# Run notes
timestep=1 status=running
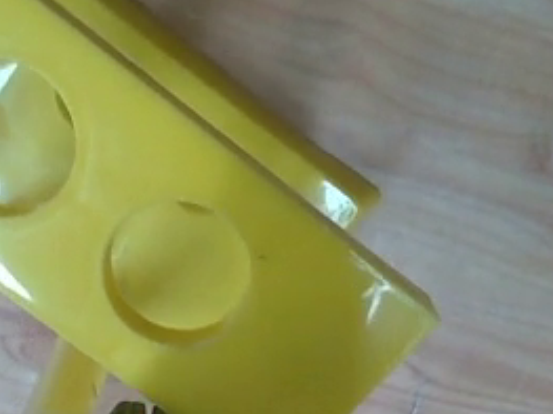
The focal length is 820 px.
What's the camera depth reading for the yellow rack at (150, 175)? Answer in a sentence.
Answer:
The range from the camera to the yellow rack at (150, 175) is 11.4 centimeters.
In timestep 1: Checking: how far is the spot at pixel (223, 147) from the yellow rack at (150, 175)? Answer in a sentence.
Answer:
As the crow flies, the spot at pixel (223, 147) to the yellow rack at (150, 175) is 1.1 centimeters.
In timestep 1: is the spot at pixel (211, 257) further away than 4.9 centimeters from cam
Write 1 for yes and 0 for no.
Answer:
1
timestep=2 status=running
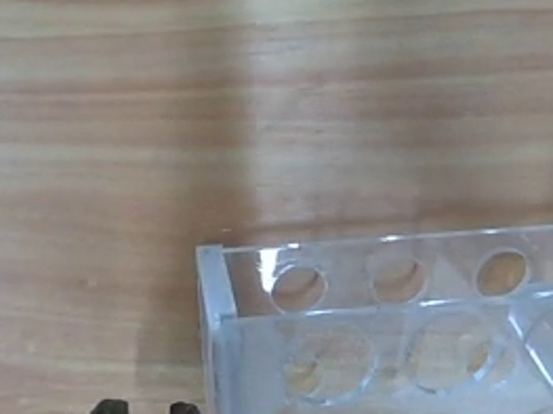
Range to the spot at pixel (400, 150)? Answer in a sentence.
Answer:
The distance from the camera to the spot at pixel (400, 150) is 15.2 centimeters.
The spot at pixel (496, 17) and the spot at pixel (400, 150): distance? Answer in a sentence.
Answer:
A string stretched from the spot at pixel (496, 17) to the spot at pixel (400, 150) would measure 2.6 centimeters.
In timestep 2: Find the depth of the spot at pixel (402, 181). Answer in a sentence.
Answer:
The spot at pixel (402, 181) appears at a camera distance of 15.4 centimeters.
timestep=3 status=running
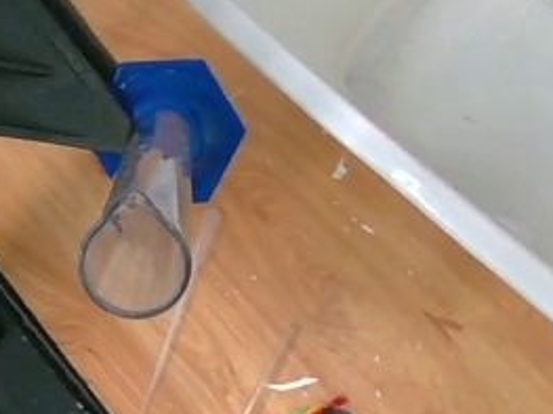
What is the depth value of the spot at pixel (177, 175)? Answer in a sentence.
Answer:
The spot at pixel (177, 175) lies at roughly 21.7 centimeters from the camera.
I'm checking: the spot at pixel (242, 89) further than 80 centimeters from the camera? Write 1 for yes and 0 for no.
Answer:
0
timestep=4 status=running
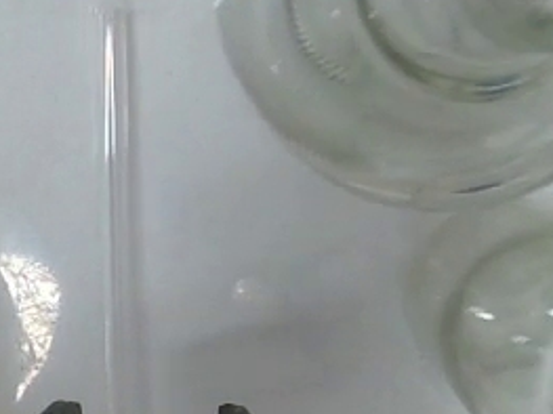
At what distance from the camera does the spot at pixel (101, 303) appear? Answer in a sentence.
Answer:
The distance from the camera to the spot at pixel (101, 303) is 19.2 centimeters.
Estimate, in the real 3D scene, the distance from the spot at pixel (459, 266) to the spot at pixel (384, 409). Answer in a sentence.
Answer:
The actual distance between the spot at pixel (459, 266) and the spot at pixel (384, 409) is close to 4.0 centimeters.
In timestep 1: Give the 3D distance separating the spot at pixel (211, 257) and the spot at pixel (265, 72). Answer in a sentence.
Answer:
The Euclidean distance from the spot at pixel (211, 257) to the spot at pixel (265, 72) measures 9.2 centimeters.
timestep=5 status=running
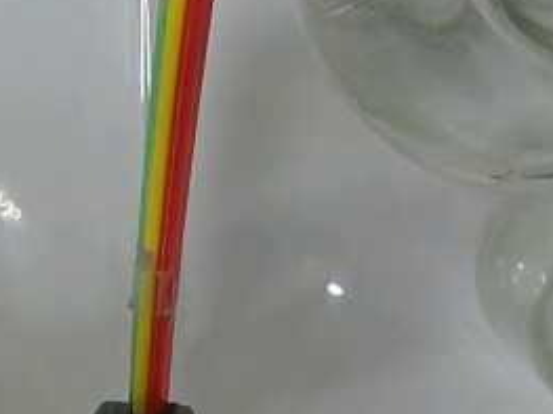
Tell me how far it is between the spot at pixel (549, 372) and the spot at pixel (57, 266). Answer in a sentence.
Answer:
The distance separating the spot at pixel (549, 372) and the spot at pixel (57, 266) is roughly 9.9 centimeters.
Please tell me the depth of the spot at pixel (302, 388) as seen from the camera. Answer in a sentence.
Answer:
The depth of the spot at pixel (302, 388) is 18.5 centimeters.
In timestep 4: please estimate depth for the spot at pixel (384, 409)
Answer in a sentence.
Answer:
The spot at pixel (384, 409) sits 20.5 centimeters from the camera.
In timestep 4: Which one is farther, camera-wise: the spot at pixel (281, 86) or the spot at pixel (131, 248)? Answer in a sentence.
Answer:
Between the spot at pixel (281, 86) and the spot at pixel (131, 248), the object deeper in the scene is the spot at pixel (131, 248).
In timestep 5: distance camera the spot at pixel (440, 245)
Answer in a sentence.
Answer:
The distance between the lens and the spot at pixel (440, 245) is 18.1 centimeters.
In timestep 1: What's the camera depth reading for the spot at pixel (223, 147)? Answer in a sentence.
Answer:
Along the camera's viewing axis, the spot at pixel (223, 147) is 11.4 centimeters out.
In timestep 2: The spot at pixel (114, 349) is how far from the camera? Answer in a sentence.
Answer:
The spot at pixel (114, 349) sits 15.7 centimeters from the camera.
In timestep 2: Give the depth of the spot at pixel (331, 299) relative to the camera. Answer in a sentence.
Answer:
Looking through the camera, the spot at pixel (331, 299) is about 15.9 centimeters away.
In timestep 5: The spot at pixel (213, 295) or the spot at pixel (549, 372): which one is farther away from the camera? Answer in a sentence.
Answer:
Of the spot at pixel (213, 295) and the spot at pixel (549, 372), the one farther from the camera is the spot at pixel (213, 295).
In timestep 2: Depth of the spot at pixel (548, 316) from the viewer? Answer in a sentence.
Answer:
The depth at the spot at pixel (548, 316) is 16.3 centimeters.
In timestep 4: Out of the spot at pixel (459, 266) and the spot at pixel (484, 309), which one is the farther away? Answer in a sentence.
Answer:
As for the spot at pixel (459, 266) and the spot at pixel (484, 309), the farther away is the spot at pixel (459, 266).
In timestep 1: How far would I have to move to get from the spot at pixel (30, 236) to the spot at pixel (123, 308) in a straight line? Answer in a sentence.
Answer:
Taking depth into account, the spot at pixel (30, 236) and the spot at pixel (123, 308) are 1.7 centimeters apart.
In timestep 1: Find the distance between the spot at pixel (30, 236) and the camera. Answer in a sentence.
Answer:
The distance from the camera to the spot at pixel (30, 236) comes out to 11.6 centimeters.
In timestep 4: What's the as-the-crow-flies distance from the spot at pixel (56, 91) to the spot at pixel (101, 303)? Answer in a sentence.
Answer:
The spot at pixel (56, 91) and the spot at pixel (101, 303) are 5.0 centimeters apart.
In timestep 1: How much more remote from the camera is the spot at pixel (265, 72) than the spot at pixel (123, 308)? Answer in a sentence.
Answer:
Relative to the spot at pixel (123, 308), the spot at pixel (265, 72) is further back by 8.4 centimeters.
